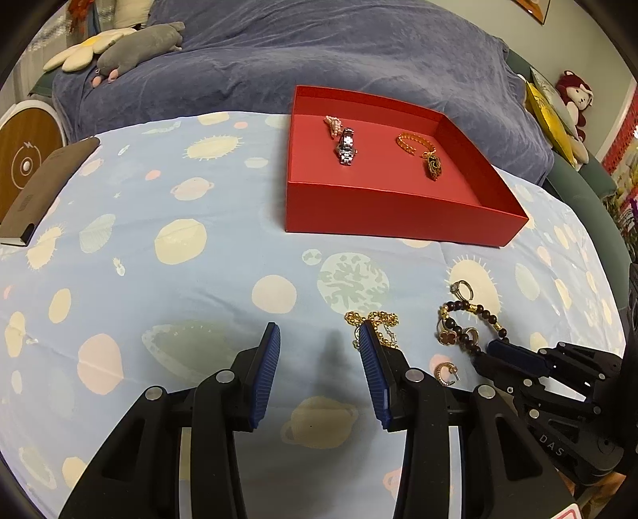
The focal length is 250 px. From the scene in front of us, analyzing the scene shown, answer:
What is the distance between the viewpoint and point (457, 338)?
161mm

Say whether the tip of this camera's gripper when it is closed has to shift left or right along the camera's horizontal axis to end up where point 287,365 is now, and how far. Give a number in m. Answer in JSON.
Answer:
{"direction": "left", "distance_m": 0.019}

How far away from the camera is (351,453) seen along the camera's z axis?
0.112 meters

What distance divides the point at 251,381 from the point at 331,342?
0.079 m

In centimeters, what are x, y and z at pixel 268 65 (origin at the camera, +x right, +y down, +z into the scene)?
(-15.5, -60.5, 54.0)

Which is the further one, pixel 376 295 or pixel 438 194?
pixel 438 194

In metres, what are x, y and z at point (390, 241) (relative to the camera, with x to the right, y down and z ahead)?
(0.059, -0.023, 0.201)

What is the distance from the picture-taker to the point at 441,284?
18.7cm

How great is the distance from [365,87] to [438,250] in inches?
25.73

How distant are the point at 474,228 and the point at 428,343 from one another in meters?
0.118

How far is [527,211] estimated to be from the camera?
0.980 feet

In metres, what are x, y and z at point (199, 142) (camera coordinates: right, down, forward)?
(-0.147, -0.154, 0.247)

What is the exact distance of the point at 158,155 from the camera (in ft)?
0.738

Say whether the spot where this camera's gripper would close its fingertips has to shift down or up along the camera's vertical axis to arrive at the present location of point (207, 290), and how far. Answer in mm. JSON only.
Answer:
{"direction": "up", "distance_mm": 20}

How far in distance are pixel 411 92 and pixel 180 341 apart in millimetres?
855

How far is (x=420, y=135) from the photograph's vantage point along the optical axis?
0.334 m

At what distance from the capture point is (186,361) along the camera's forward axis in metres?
0.126

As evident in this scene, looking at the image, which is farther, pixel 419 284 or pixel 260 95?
pixel 260 95

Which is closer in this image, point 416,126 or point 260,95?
point 416,126

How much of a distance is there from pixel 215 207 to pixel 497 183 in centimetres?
30.2

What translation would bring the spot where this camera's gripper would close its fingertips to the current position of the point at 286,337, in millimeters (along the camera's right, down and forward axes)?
(-21, 7, 15)

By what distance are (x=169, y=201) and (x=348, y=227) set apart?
163 mm

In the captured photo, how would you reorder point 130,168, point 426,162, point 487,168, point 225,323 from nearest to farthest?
point 225,323, point 130,168, point 487,168, point 426,162

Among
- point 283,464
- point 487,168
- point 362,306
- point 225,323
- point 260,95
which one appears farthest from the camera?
point 260,95

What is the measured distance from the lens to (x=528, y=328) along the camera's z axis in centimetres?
17.5

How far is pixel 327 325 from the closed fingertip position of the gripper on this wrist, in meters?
0.025

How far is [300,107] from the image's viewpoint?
11.91 inches
